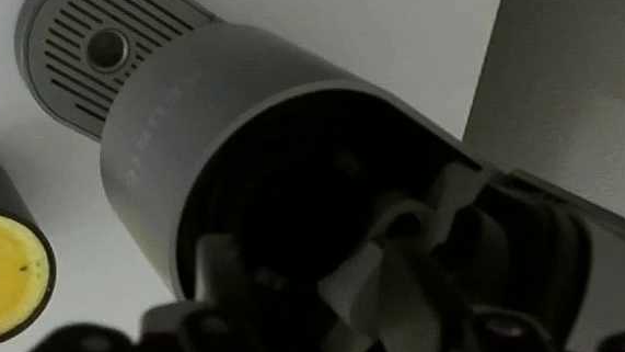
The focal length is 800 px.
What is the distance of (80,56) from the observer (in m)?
0.49

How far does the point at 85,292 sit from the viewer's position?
0.59 m

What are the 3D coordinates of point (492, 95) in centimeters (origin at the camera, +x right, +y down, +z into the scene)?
(20.2, -9.2, 98.0)

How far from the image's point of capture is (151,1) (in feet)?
1.64

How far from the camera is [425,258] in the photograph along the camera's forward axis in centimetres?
16.6

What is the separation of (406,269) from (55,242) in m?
0.44

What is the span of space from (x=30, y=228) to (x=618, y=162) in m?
0.61

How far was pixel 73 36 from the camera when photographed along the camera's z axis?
483 millimetres

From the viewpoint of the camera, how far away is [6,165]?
516mm

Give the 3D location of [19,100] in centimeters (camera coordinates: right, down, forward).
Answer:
(-19.2, -5.0, 50.5)

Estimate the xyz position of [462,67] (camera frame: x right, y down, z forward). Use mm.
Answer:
(118, -88, 685)

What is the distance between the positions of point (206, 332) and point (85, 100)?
41.0 cm

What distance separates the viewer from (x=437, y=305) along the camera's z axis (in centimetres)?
15.2

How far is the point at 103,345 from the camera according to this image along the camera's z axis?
0.12 m

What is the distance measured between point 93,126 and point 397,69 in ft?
0.83

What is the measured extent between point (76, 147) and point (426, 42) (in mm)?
288

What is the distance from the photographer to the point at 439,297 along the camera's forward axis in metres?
0.15
